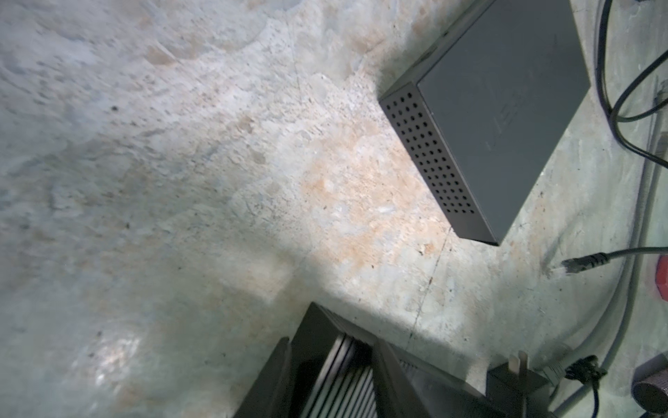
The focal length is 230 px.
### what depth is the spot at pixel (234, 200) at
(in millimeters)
It's roughly 96 mm from the lens.

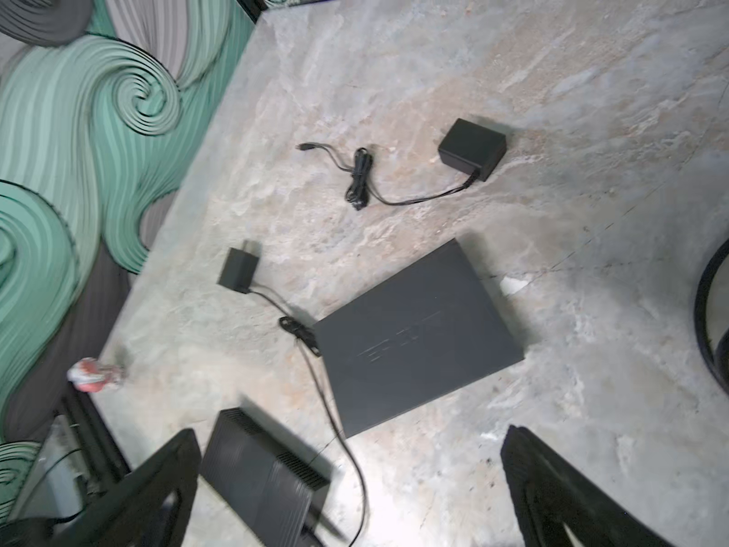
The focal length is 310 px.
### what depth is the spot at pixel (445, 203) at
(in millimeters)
It's roughly 306 mm from the lens.

